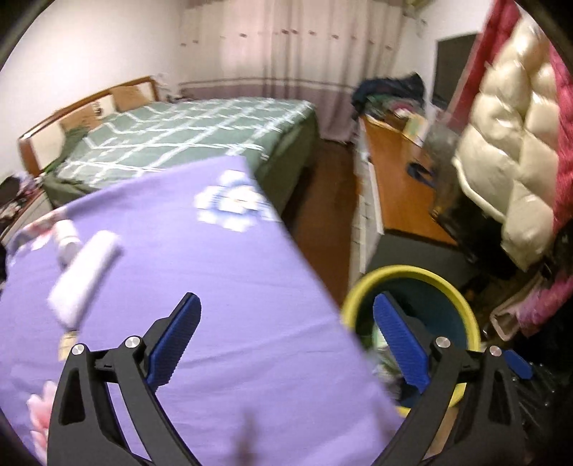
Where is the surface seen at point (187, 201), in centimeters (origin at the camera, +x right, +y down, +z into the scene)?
(-15.6, -5.5, 32.8)

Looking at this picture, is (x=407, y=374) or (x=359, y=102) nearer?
(x=407, y=374)

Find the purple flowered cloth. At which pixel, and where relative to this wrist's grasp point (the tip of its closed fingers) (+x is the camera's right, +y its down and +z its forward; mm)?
(201, 287), offset (-91, 20, 93)

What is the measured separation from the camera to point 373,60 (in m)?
1.918

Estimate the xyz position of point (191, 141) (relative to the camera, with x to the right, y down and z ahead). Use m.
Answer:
(-0.491, -0.497, 1.007)

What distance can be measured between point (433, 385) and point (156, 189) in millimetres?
425

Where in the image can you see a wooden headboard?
(51, 139)

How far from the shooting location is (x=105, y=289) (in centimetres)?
20.4

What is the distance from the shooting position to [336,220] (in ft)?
5.100

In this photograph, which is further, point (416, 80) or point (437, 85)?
point (416, 80)

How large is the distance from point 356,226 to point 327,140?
6.654 ft

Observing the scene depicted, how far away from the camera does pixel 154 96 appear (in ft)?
6.910

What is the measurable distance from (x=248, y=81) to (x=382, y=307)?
3177 millimetres

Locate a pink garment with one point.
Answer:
(562,151)

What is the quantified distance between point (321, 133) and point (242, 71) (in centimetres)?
140.1

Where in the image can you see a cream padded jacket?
(509, 143)

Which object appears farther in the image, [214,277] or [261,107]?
[261,107]

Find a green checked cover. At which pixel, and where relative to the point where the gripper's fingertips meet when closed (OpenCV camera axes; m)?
[186,133], offset (-0.596, -0.664, 1.013)

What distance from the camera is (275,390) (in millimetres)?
152

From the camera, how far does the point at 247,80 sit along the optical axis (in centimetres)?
239.2

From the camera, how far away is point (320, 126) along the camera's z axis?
258.5 cm

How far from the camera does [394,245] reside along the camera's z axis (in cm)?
60.6
